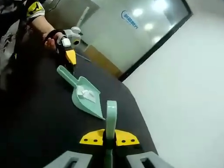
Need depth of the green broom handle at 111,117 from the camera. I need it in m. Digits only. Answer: 0.082
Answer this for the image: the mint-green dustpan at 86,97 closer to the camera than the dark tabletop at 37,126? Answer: no
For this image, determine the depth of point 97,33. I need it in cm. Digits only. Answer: 85.8
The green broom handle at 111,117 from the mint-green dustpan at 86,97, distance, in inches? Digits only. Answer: 8.9
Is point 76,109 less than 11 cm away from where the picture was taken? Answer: no
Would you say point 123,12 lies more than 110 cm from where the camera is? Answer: no
